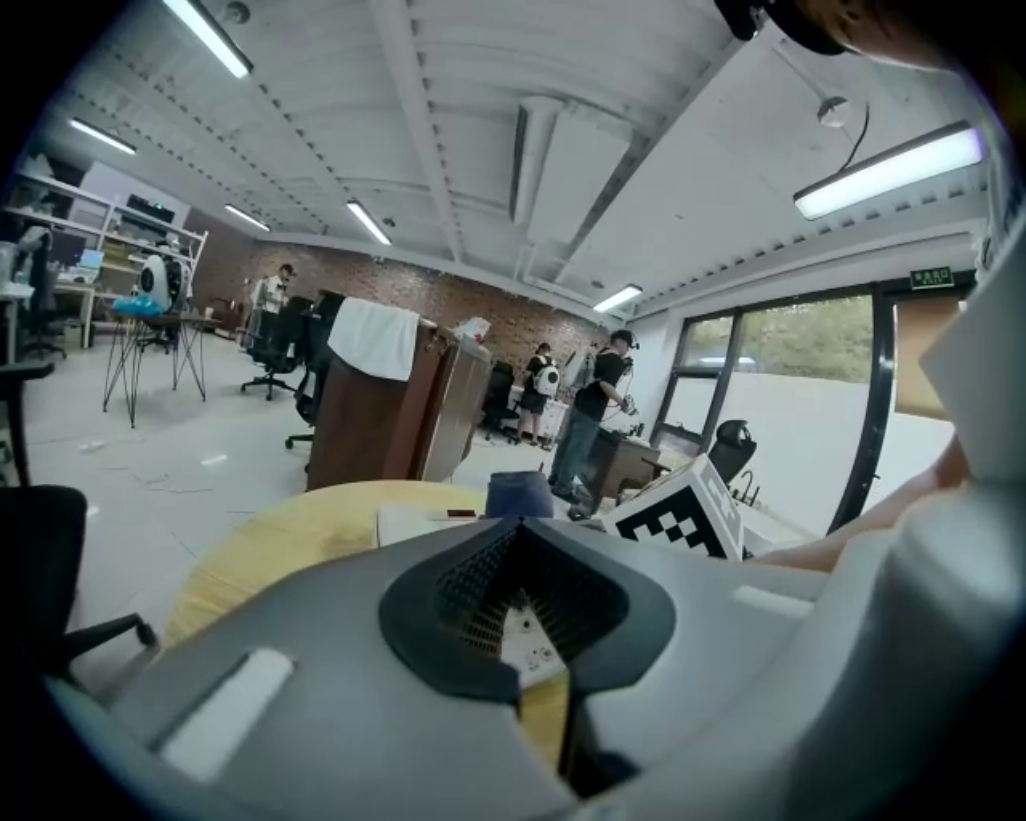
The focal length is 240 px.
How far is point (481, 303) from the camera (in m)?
4.102
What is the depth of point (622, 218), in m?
2.032
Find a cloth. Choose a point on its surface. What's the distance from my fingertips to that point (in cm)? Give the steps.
Where the fingertips would meet: at (532, 514), depth ≈ 11.0 cm
Cloth: at (517, 491), depth ≈ 23.6 cm
Ahead = object depth − fingertip depth = 23.6 − 11.0 = 12.6 cm
Right of the fingertips ≈ -0.7 cm
Down from the fingertips ≈ 3.6 cm
Distance = √(ahead² + right² + down²) = √(12.6² + (-0.7)² + 3.6²) = 13.1 cm
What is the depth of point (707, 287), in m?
2.318
